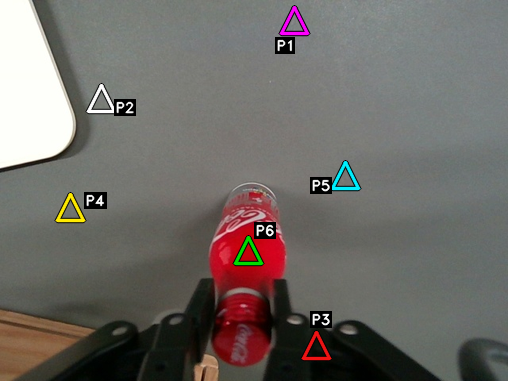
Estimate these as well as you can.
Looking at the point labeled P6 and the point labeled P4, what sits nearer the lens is the point labeled P6.
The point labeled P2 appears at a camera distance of 273 mm.
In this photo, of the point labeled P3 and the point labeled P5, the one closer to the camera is the point labeled P3.
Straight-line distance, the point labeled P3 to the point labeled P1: 260 mm.
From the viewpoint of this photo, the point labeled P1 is 265 mm away.
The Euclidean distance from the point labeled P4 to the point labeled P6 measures 219 mm.
